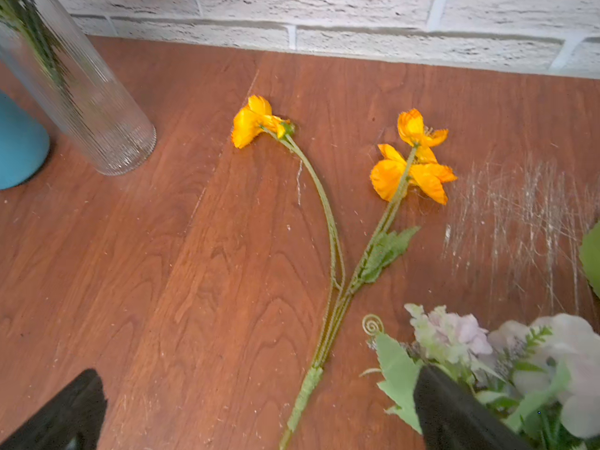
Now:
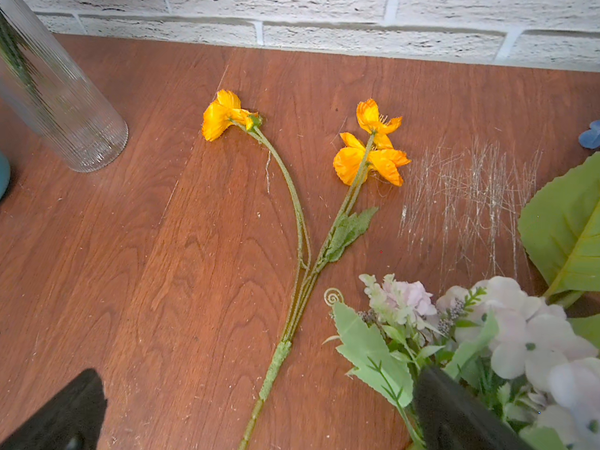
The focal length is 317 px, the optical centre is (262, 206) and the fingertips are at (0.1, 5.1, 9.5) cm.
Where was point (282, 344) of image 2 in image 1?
[313, 370]
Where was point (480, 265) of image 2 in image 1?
[535, 296]
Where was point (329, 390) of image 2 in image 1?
[363, 425]
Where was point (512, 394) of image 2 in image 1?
out of view
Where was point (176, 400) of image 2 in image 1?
[198, 421]
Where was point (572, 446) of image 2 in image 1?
out of view
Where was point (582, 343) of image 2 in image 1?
out of view
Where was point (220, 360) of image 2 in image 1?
[245, 382]
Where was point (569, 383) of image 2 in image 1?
out of view
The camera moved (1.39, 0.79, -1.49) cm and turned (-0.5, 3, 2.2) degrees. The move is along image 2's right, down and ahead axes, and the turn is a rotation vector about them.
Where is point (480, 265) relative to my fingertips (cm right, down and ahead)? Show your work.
Match in image 1: (535, 296)
Lens distortion: small
Corrected for the turn = (535, 296) rotated by (0.5, -3, -2.2) degrees = (510, 280)
Parallax in x = 510 - 480 = 30 px
Pixels from centre = 510 - 262 = 248 px
Depth = (focal length * move right - pixels from centre * move ahead) / parallax = (317 * 1.39 - 248 * (-1.49)) / 30 = (440.63 - (-369.52)) / 30 = 810.15 / 30 = 27.0 cm
Right of the camera ~ 18.6 cm
Down from the camera ~ 4.7 cm
Offset = (right, down, depth) - fingertips = (18.6, 4.7, 27.0) - (0.1, 5.1, 9.5) = (18.5, -0.4, 17.5) cm
Would the fingertips close on that exact spot? no
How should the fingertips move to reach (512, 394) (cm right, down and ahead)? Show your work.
Match in image 1: out of view, so can't triangulate
Depth ~ 17.4 cm
Right of the camera ~ 13.8 cm
Down from the camera ~ 9.7 cm
Offset = (right, down, depth) - fingertips = (13.8, 9.7, 17.4) - (0.1, 5.1, 9.5) = (13.7, 4.6, 7.9) cm
Would the fingertips close on that exact spot? no
